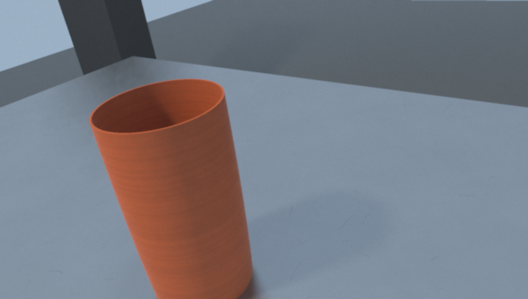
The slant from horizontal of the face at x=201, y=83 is 89°.
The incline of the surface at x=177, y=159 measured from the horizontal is 90°.
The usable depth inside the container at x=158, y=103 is 12.2 cm.
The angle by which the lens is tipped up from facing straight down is 62°.
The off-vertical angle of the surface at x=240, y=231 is 2°.
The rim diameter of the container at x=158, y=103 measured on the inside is 7.0 cm.
